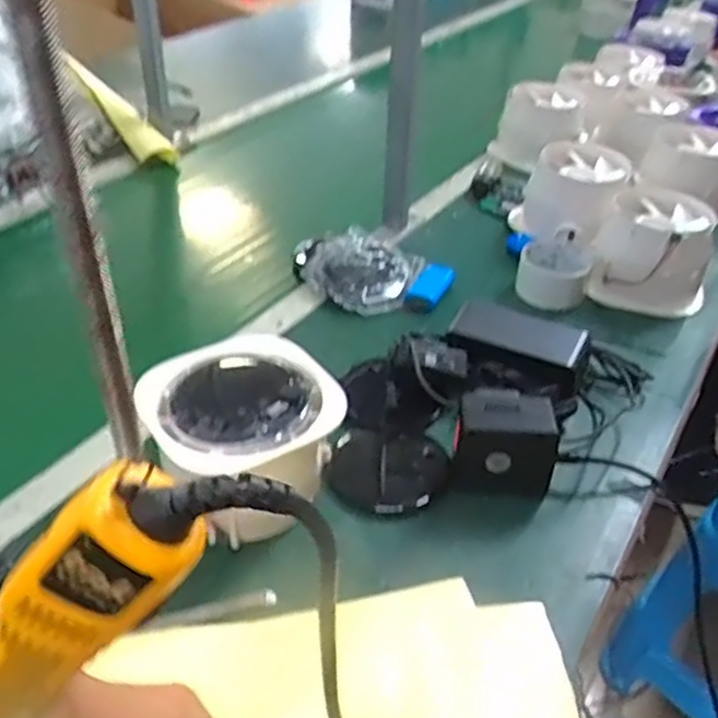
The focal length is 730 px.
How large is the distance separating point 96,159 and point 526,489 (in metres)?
0.870

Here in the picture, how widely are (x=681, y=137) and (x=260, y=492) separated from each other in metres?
1.016

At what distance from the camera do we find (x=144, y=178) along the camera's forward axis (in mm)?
1145

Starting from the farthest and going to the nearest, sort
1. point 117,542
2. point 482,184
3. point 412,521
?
point 482,184 > point 412,521 > point 117,542

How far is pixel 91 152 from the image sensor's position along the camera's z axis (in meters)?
1.142

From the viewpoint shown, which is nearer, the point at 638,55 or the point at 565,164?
the point at 565,164

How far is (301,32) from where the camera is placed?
2.278 metres

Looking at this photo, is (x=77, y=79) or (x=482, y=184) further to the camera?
(x=77, y=79)

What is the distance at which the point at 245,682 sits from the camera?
19.85 inches

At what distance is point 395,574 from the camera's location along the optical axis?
549 millimetres

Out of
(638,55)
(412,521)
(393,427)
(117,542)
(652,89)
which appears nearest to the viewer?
(117,542)

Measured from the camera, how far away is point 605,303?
84.5 centimetres

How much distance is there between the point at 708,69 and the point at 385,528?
1.061 metres

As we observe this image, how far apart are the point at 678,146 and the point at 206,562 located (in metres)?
0.850

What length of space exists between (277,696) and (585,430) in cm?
37.6

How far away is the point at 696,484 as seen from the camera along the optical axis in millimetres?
1497

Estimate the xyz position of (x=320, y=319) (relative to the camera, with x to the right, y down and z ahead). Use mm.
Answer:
(-42, -43, 805)

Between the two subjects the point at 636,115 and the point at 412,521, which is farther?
the point at 636,115

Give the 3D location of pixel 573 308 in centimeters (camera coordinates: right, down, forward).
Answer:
(24.1, -5.6, 82.1)

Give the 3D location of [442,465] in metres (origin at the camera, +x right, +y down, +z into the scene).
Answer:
(0.070, 0.089, 0.616)

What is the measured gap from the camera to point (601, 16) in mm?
1849

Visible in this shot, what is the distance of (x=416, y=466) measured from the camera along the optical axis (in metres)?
0.624

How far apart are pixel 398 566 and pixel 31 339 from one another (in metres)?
0.655
